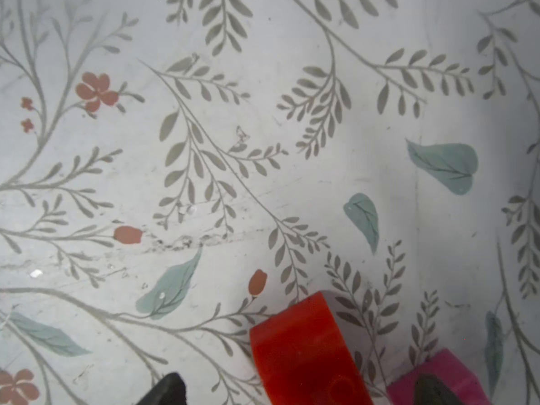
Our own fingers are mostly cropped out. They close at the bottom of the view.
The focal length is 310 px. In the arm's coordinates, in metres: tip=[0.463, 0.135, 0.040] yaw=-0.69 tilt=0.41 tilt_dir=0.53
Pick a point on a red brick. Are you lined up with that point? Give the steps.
Red brick: pixel (305, 352)
Going straight down, the gripper lands at: (300, 370)
Gap right in the image ~ 0.002 m
Gap up in the image ~ 0.005 m
Image right, in the arm's axes = (cos(yaw), sin(yaw)) = (cos(-0.69), sin(-0.69)) = (0.771, -0.637)
Image up, in the arm's axes = (-sin(yaw), cos(yaw)) = (0.637, 0.771)
Move = gap right * image right + gap up * image up = 0.002 * (0.771, -0.637) + 0.005 * (0.637, 0.771) = (0.005, 0.003) m
New position = tip + move = (0.463, 0.135) + (0.005, 0.003) = (0.468, 0.138) m
Length of the move = sqrt(0.005**2 + 0.003**2) = 0.006 m
Lined up (within 0.02 m)? 0.006 < 0.02, so yes
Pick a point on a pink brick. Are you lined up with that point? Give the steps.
Pink brick: pixel (462, 375)
Going straight down, the gripper lands at: (300, 370)
Gap right in the image ~ 0.063 m
Gap up in the image ~ -0.007 m
Image right, in the arm's axes = (cos(yaw), sin(yaw)) = (cos(-0.69), sin(-0.69)) = (0.771, -0.637)
Image up, in the arm's axes = (-sin(yaw), cos(yaw)) = (0.637, 0.771)
Move = gap right * image right + gap up * image up = 0.063 * (0.771, -0.637) + (-0.007) * (0.637, 0.771) = (0.044, -0.046) m
New position = tip + move = (0.463, 0.135) + (0.044, -0.046) = (0.507, 0.089) m
Length of the move = sqrt(0.044**2 + (-0.046)**2) = 0.064 m
Lined up (within 0.02 m)? 0.064 >= 0.02, so no
